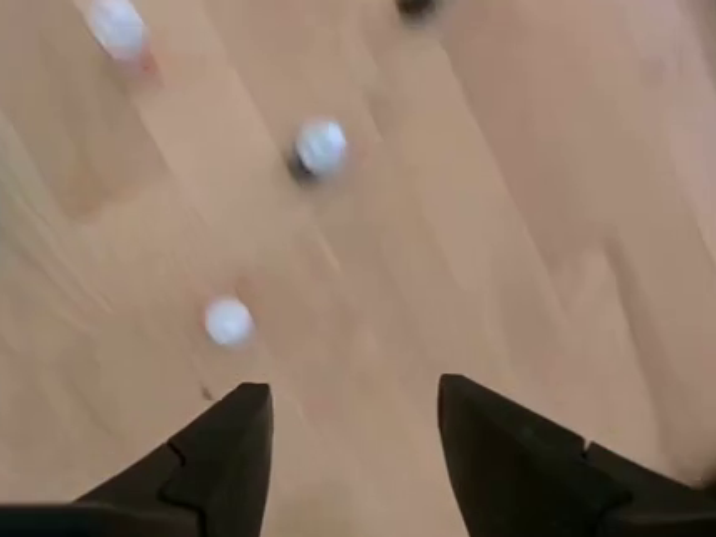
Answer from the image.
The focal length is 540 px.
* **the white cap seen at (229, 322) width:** 2.1cm
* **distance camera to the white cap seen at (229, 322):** 24.0cm
